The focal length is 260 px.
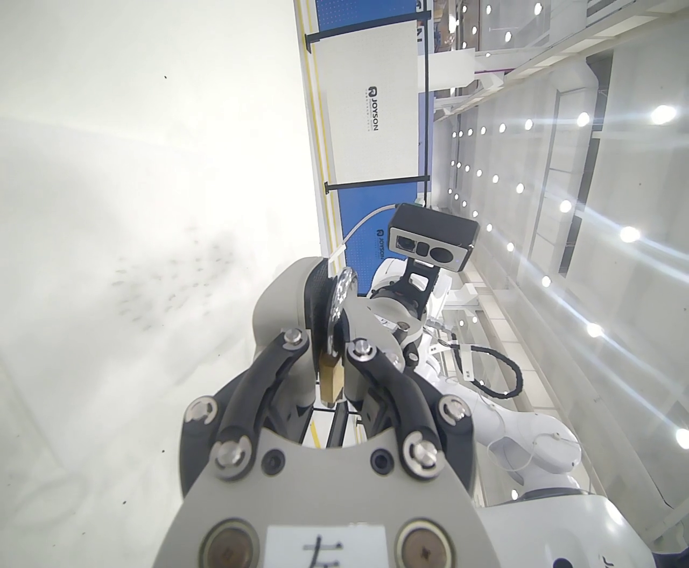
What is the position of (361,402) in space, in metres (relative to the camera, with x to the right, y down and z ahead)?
(0.010, 0.043, 0.094)

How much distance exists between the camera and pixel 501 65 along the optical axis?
4.041 metres

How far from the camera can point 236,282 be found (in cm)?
31.7

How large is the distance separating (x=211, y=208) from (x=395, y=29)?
2748 millimetres

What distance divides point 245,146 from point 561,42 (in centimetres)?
525.3

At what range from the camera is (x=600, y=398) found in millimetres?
3631

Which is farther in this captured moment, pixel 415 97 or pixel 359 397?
pixel 415 97

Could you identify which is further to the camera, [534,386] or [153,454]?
[534,386]

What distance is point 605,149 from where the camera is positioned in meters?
3.208

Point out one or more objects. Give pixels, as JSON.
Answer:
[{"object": "padlock", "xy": [330, 379]}]

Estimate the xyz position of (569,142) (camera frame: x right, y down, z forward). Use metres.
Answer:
(3.650, -2.210, 3.730)

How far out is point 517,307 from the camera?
5306 millimetres

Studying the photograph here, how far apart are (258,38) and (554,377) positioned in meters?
6.155

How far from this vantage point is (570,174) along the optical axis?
3.802 metres

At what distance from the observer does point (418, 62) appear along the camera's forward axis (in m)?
2.117

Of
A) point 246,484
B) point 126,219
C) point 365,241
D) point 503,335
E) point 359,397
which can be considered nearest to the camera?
point 246,484

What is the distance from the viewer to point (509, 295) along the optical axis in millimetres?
5499

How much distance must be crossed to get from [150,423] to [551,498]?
1.825 feet
